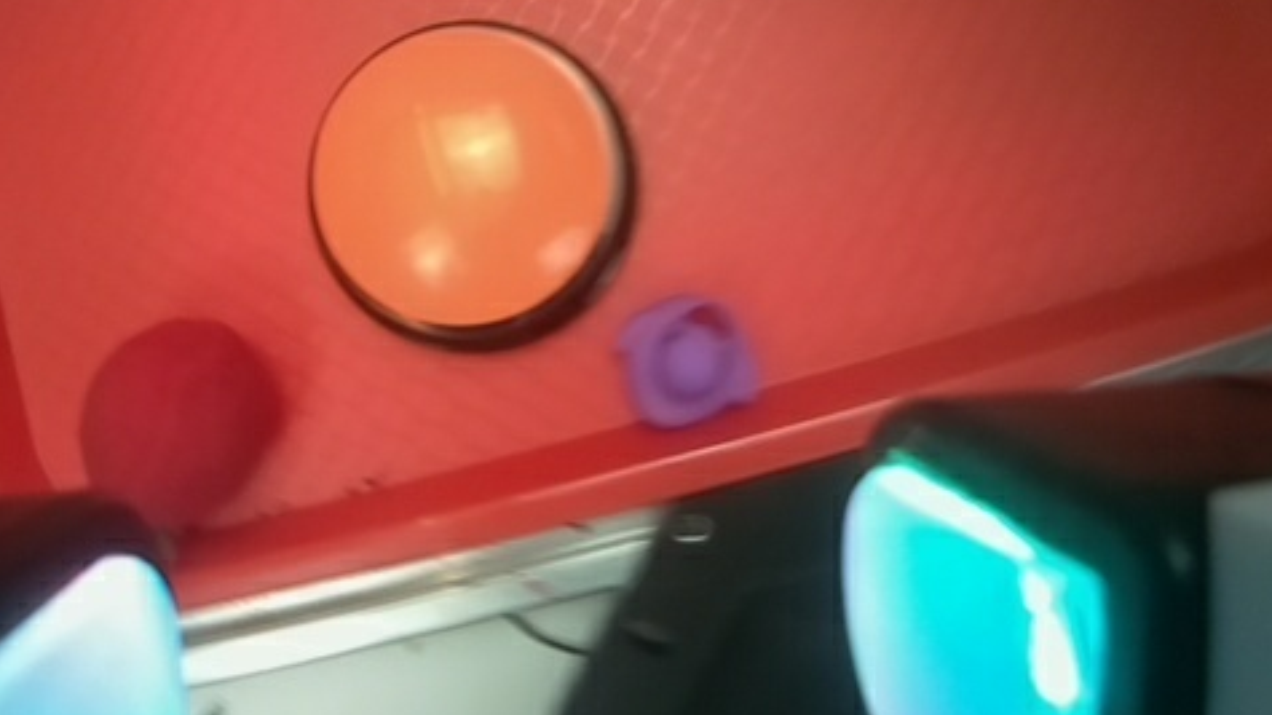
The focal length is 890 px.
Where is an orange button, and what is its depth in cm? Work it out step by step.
Pixel: (475, 162)
Endpoints: (311, 184), (630, 184)
Span in pixels = 630 − 311 = 319 px
Physical span ≈ 7.7 cm
Depth = focal length × physical span / span in pixels = 890 × 7.7 / 319 = 21.5 cm
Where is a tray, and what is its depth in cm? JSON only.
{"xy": [1056, 135], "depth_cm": 22.9}
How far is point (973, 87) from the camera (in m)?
0.23
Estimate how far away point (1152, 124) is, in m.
0.23
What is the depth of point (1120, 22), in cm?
23.0
